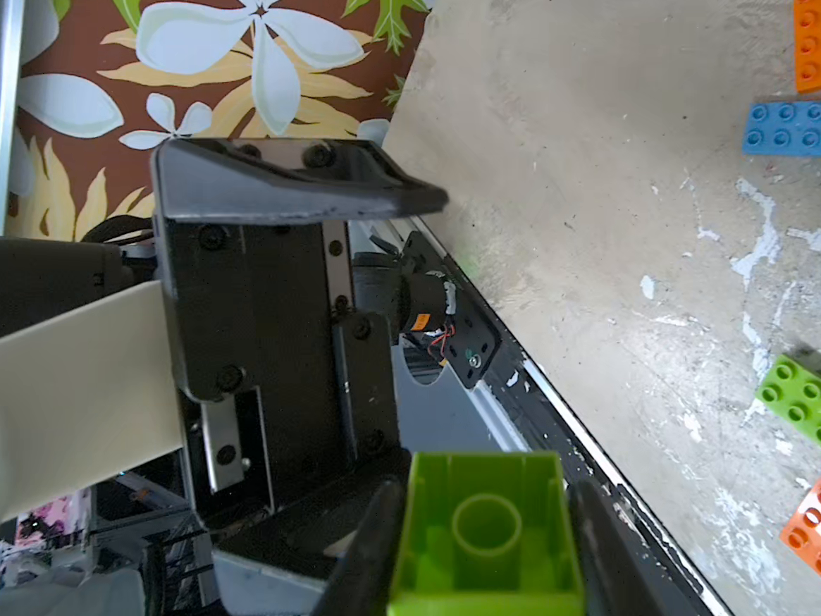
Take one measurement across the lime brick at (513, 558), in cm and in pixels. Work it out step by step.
Real size: about 3.0 cm
Opposite edges: (393, 558), (578, 558)
Apparent size = 578 - 393 = 185 px
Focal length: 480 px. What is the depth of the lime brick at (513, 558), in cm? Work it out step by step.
Depth = focal length * real size / apparent size = 480 * 3.0 / 185 = 7.8 cm
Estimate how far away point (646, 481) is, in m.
0.371
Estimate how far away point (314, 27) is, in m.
0.618
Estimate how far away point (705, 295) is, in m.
0.348
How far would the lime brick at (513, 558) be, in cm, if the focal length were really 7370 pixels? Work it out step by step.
Depth = focal length * real size / apparent size = 7370 * 3.0 / 185 = 119.5 cm
